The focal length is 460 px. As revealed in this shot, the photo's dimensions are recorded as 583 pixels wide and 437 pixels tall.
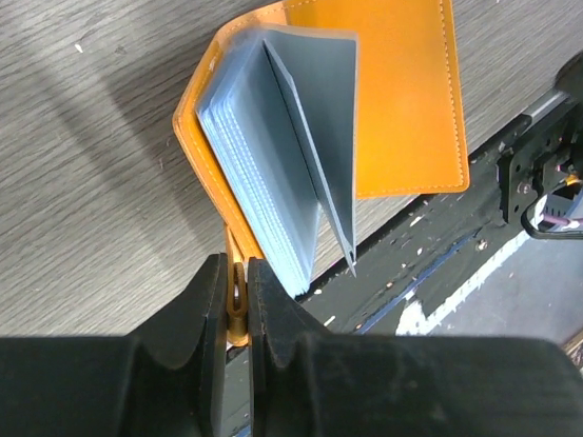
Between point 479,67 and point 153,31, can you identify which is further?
point 479,67

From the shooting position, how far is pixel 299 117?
0.16m

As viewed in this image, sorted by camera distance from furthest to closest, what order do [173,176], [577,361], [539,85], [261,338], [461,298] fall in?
[577,361] → [461,298] → [539,85] → [173,176] → [261,338]

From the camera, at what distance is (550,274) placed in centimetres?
51.5

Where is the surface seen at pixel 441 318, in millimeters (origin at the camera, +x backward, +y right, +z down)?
(-393, 122, 83)

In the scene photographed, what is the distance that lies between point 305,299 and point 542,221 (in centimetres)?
29.5

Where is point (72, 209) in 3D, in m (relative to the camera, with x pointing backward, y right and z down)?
(-0.168, -0.085, -0.004)

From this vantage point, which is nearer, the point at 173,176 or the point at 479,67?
the point at 173,176

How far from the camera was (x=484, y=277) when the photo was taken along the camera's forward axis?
0.41m

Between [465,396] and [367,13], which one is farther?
[367,13]

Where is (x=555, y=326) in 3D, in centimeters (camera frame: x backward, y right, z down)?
(-59.0, 31.7, 13.2)

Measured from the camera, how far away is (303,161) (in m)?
0.18

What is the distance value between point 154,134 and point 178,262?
6.3 cm

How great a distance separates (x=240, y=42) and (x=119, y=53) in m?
0.04

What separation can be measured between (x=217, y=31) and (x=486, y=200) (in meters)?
0.27

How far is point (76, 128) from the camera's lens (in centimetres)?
15.8

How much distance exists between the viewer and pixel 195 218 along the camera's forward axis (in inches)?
8.14

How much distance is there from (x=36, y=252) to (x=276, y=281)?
0.11 metres

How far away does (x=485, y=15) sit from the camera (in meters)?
0.28

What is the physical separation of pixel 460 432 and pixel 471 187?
0.34 m

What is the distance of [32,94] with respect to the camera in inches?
5.71

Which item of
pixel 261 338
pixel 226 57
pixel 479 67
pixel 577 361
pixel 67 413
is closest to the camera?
pixel 67 413

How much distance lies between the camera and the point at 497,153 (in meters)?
0.35
